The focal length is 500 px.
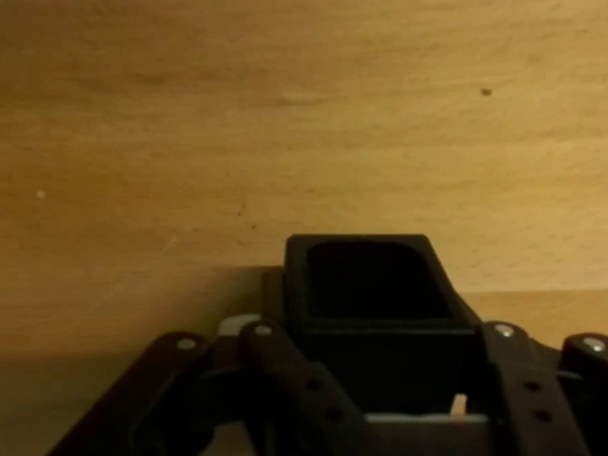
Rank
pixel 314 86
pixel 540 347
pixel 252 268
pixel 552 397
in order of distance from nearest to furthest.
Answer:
pixel 552 397, pixel 540 347, pixel 314 86, pixel 252 268

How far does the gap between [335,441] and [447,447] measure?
24 mm

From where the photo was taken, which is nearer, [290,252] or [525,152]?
[290,252]

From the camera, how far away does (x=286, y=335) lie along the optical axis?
0.12 metres

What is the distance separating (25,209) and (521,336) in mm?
175

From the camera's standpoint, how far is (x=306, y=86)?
0.18 meters

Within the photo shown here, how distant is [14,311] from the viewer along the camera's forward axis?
8.03 inches

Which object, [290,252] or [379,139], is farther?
[379,139]

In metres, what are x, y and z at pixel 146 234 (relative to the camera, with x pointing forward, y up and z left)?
(0.194, -0.003, 0.062)

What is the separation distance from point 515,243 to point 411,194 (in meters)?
0.05

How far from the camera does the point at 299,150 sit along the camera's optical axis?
185mm

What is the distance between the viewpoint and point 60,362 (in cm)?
21.3

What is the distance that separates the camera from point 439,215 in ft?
0.65

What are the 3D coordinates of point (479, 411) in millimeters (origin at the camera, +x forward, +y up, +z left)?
(130, -46, -44)

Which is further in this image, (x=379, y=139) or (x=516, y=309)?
(x=516, y=309)

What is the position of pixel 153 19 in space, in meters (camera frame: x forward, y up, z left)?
(0.165, 0.069, 0.050)

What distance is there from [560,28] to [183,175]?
137mm

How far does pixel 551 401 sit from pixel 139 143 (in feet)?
0.49

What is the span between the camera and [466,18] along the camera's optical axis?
0.17 metres

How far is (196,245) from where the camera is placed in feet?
0.65

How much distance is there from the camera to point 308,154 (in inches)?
7.30

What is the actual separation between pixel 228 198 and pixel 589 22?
13.5 cm

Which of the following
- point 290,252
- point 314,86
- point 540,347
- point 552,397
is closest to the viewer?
point 552,397
